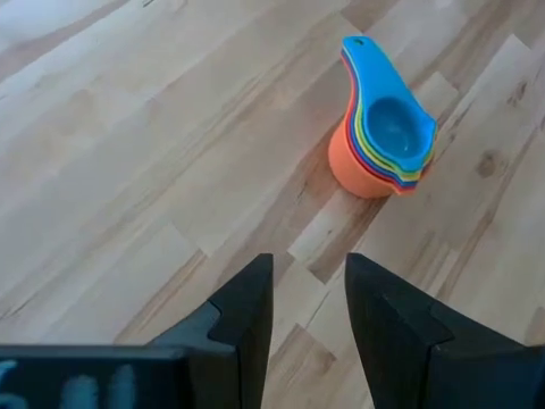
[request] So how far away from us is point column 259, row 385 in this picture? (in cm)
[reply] 8 cm
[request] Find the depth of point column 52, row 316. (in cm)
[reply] 26 cm
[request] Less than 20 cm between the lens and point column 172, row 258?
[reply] Nope
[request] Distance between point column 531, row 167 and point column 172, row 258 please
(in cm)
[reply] 40 cm
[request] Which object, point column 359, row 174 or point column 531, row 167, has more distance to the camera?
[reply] Point column 531, row 167
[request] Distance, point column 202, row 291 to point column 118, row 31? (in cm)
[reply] 25 cm
